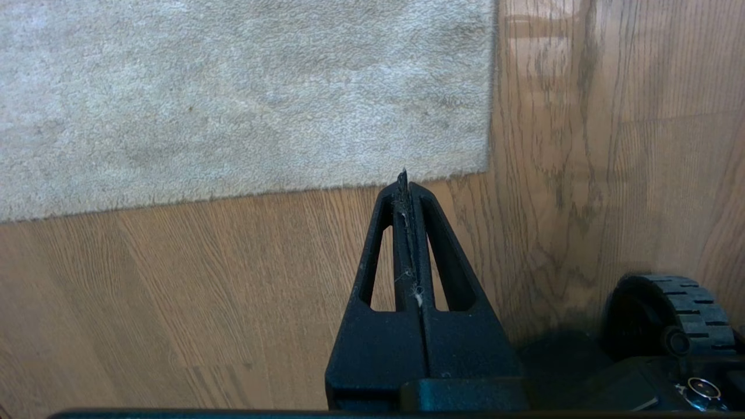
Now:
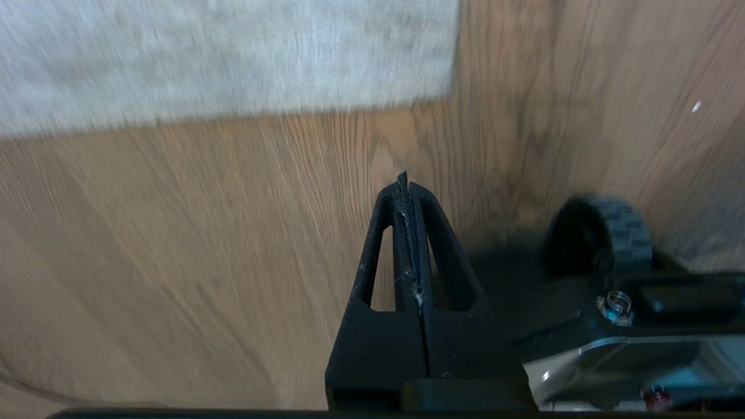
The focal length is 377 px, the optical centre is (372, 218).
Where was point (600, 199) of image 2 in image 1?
[658, 275]
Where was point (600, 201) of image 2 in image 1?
[659, 277]
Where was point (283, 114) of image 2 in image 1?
[325, 189]
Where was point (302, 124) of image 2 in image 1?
[343, 198]
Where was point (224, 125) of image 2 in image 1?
[270, 200]
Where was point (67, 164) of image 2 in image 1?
[126, 238]
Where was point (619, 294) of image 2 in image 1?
[703, 382]
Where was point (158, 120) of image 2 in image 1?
[211, 195]
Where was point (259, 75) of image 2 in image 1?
[306, 154]
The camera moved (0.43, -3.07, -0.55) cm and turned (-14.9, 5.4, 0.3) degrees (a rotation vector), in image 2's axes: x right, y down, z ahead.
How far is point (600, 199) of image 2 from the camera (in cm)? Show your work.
In image 1: (658, 275)
Lens distortion: small
Without the rotation = (658, 275) rotated by (14.9, -5.4, -0.3) degrees = (605, 175)
Parallax in y = 175 - 199 = -24 px
Pixels from centre = 175 - 218 = -43 px
Depth = (focal length * move down - pixels from centre * move ahead) / parallax = (377 * (-3.07) - (-43) * (-0.55)) / (-24) = (-1157.39 - 23.65) / (-24) = -1181.04 / (-24) = 49.2 cm
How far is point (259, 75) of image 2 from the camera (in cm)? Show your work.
In image 1: (306, 154)
Lens distortion: small
Without the rotation = (306, 154) rotated by (14.9, -5.4, -0.3) degrees = (260, 44)
Parallax in y = 44 - 75 = -31 px
Pixels from centre = 44 - 218 = -174 px
Depth = (focal length * move down - pixels from centre * move ahead) / parallax = (377 * (-3.07) - (-174) * (-0.55)) / (-31) = (-1157.39 - 95.7) / (-31) = -1253.09 / (-31) = 40.4 cm
